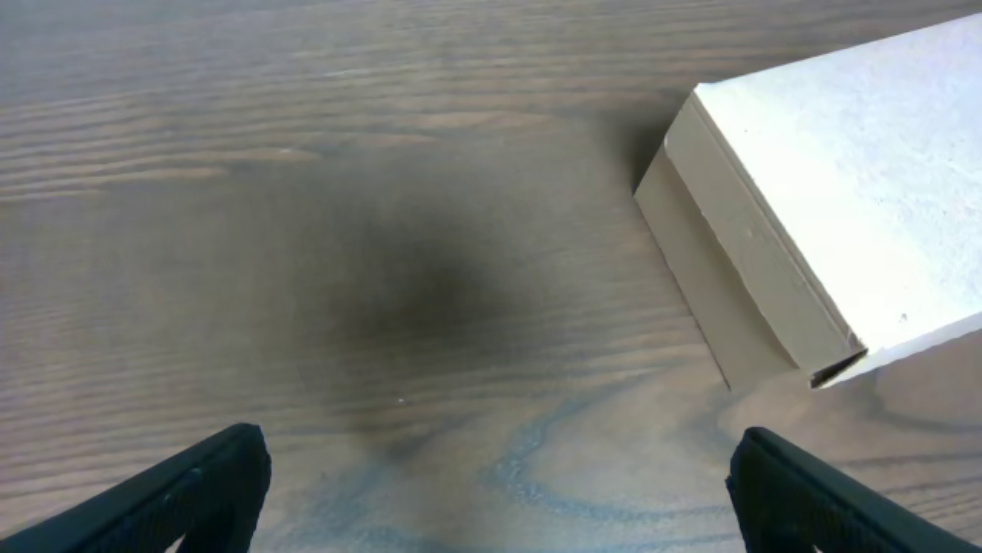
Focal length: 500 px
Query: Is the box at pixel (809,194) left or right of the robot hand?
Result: Right
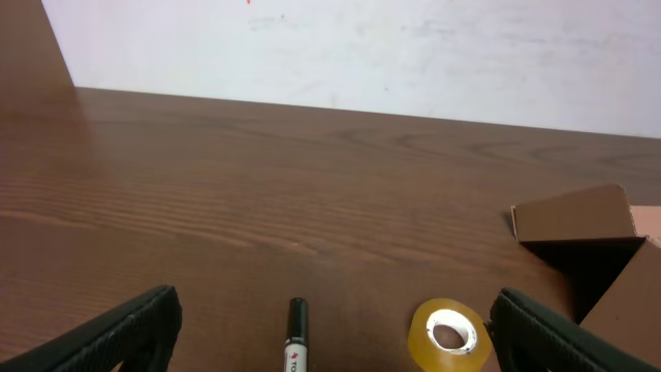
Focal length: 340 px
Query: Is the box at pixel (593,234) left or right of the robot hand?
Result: Right
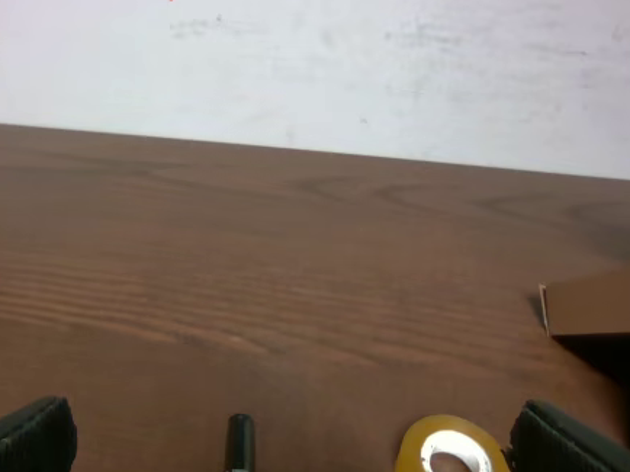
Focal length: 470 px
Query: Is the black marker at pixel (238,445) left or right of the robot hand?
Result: Left
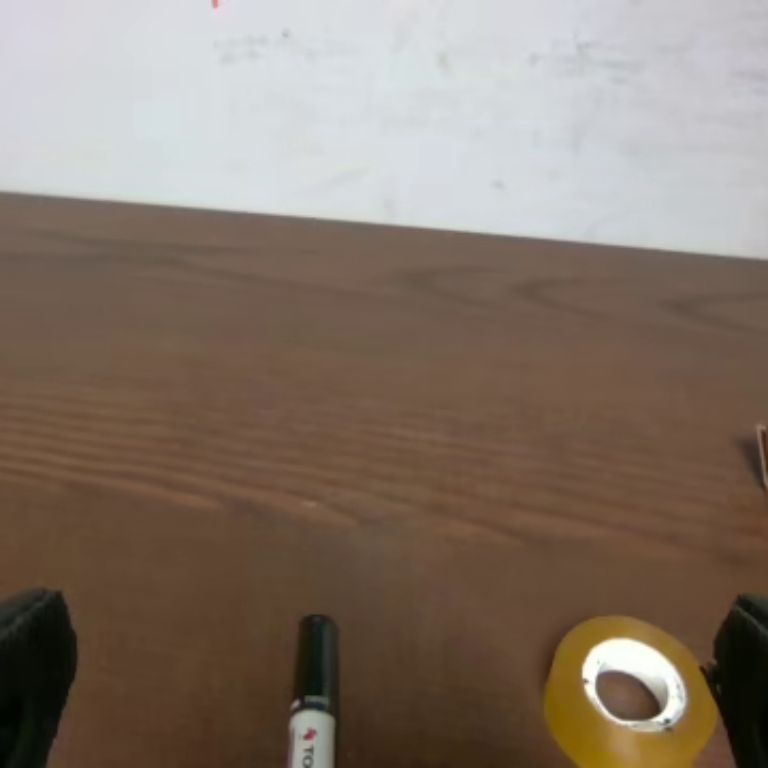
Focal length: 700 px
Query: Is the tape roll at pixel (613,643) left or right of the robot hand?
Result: Right
